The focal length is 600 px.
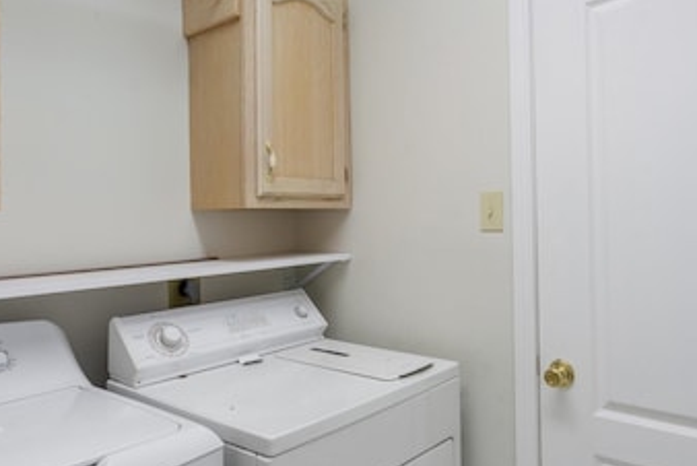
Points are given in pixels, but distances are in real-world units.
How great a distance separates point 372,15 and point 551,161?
816 millimetres

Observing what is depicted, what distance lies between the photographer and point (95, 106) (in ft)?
5.67

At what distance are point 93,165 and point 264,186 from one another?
19.5 inches

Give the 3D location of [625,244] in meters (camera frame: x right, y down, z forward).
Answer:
(0.68, 0.03, 1.51)

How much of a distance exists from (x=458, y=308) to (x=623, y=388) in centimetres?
49

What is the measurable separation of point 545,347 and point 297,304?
2.67 feet

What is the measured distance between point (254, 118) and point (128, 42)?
1.51ft

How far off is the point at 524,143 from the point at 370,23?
72cm

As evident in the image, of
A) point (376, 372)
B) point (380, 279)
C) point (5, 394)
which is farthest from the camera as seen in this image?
point (380, 279)

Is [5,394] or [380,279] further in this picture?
[380,279]

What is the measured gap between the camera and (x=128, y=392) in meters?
1.53

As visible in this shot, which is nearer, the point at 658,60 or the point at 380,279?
the point at 658,60

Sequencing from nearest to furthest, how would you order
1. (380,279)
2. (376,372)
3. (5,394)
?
(5,394), (376,372), (380,279)

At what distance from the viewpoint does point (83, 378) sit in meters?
1.50

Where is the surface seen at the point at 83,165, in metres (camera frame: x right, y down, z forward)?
(-0.76, -0.19, 1.71)

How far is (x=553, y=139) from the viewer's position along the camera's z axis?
5.26ft

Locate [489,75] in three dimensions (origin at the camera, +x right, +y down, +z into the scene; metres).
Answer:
(0.40, -0.45, 1.72)

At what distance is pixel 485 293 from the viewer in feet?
5.83

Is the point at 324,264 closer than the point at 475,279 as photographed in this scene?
No

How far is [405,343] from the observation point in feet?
6.50

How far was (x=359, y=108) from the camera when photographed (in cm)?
207

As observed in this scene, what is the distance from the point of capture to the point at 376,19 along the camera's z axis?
1996 millimetres

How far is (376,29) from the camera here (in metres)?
2.00
